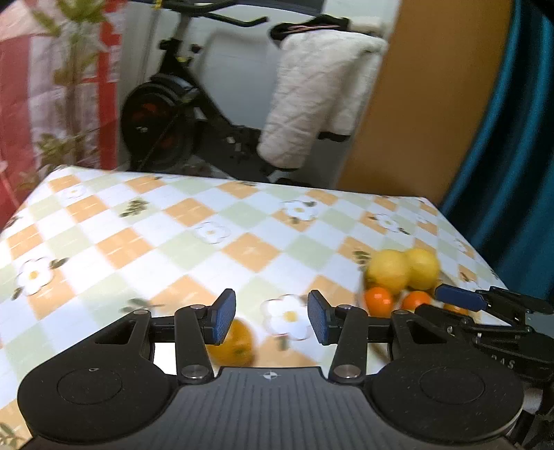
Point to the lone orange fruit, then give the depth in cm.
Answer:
(233, 343), 18.1 cm

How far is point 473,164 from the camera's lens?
1.712ft

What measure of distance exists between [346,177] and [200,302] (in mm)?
566

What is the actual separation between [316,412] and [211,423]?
0.02 meters

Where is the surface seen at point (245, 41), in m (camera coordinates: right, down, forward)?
(-0.124, -0.932, 0.992)

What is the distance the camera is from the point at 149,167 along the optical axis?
46.45 inches

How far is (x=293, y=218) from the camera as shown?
1.294 ft

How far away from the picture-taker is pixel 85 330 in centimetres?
18.1

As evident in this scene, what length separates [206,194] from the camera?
393mm

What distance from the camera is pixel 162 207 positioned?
34.4 cm

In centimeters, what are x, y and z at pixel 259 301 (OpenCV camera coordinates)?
(-1.2, 6.9, 26.3)

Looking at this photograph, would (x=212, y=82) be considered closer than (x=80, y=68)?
No

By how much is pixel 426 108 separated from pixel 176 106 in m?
0.93

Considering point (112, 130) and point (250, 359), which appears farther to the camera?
point (112, 130)

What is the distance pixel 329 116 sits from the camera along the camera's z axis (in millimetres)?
747

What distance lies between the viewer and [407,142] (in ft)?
1.89

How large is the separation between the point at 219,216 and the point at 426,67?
0.59 m

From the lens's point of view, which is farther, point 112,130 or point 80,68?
point 112,130
